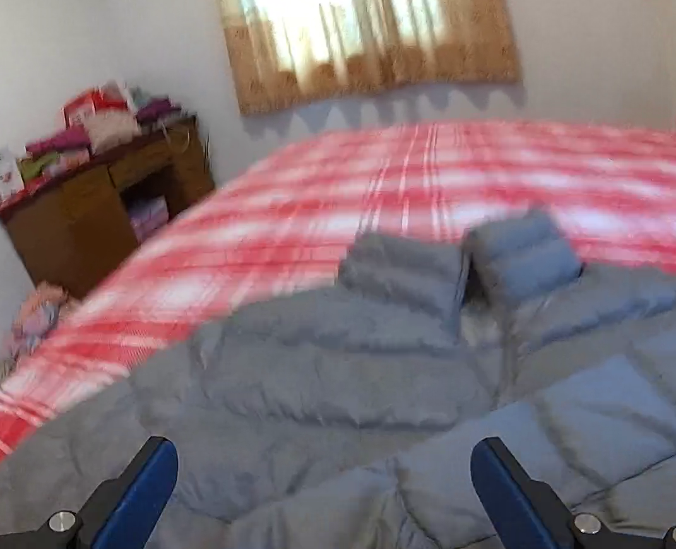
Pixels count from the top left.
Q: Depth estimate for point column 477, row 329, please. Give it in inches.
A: 10.1in.
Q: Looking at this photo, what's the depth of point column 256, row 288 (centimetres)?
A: 38.9cm.
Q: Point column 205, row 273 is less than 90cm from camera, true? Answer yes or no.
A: Yes.
